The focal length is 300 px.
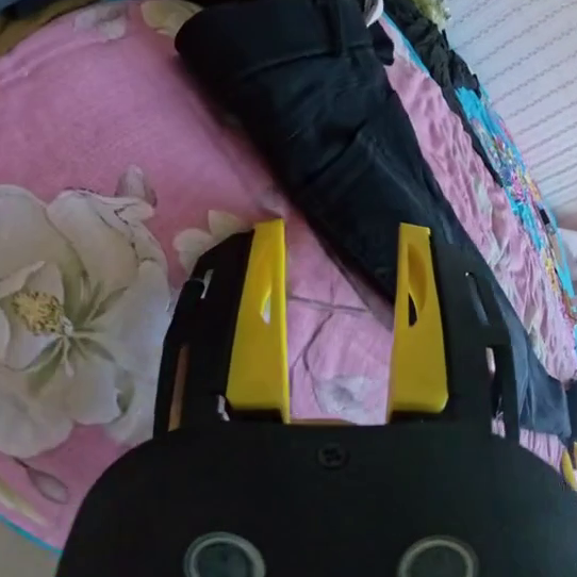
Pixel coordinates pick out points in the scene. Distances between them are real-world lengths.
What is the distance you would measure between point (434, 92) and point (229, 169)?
0.69 metres

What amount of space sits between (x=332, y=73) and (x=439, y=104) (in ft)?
1.91

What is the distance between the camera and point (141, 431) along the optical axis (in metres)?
0.14

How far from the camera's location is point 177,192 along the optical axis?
17.4 centimetres

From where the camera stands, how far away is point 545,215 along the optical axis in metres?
1.21

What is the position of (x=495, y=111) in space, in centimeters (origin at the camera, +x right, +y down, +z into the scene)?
(139.5, -116.2, 146.0)

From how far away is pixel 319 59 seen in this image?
174mm

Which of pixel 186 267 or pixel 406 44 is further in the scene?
pixel 406 44

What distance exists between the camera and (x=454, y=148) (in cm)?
52.4

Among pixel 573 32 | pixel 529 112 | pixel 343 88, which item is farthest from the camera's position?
pixel 529 112

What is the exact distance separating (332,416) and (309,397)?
0.03 meters

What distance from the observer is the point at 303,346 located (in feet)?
0.70

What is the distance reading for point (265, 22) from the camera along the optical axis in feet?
0.51

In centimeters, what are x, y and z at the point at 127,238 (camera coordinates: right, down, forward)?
(-8.9, -2.3, 15.4)

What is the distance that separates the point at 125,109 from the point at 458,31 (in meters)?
2.21

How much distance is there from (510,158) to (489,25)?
1.01 meters

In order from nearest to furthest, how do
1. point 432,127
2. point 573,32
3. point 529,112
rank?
point 432,127 < point 573,32 < point 529,112

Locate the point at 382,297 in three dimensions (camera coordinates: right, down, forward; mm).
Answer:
(84, 10, 264)

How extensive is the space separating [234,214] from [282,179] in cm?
5.4

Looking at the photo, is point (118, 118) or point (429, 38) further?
point (429, 38)

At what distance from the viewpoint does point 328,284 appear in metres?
0.23

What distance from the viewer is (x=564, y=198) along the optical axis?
166.9cm

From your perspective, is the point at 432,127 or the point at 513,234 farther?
the point at 513,234
